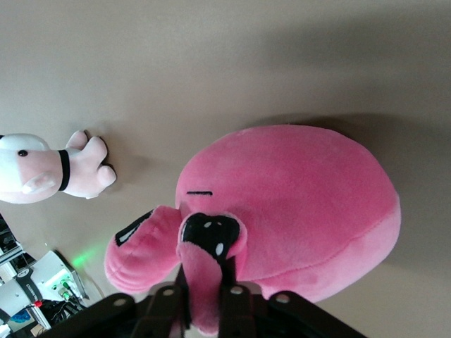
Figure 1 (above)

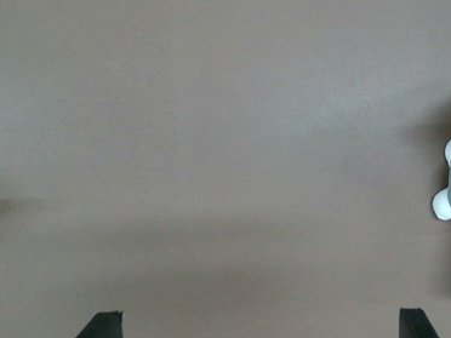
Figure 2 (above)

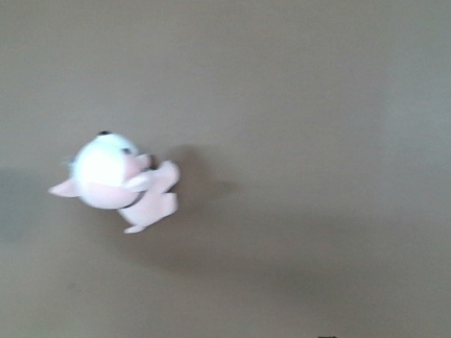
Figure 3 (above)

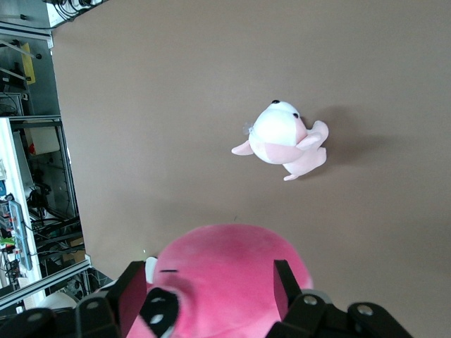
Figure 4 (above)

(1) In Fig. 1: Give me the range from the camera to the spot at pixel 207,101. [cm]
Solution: 31.9
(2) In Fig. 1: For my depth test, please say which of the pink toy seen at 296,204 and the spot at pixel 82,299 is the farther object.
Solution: spot at pixel 82,299
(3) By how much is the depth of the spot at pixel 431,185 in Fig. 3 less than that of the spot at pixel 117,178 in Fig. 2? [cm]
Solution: 10.7
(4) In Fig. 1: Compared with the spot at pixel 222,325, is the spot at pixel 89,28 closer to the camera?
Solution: Nope
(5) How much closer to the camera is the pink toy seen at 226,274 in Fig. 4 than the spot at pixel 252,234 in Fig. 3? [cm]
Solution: 48.1
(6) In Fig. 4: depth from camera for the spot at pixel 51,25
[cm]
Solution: 120.9
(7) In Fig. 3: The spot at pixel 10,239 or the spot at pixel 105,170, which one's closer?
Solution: spot at pixel 105,170
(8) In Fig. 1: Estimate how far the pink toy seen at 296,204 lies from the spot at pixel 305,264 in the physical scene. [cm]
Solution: 3.7
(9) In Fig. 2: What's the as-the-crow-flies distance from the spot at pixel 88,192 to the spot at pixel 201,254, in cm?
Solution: 17.1
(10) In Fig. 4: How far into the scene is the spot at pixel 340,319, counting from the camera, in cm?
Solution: 10.3
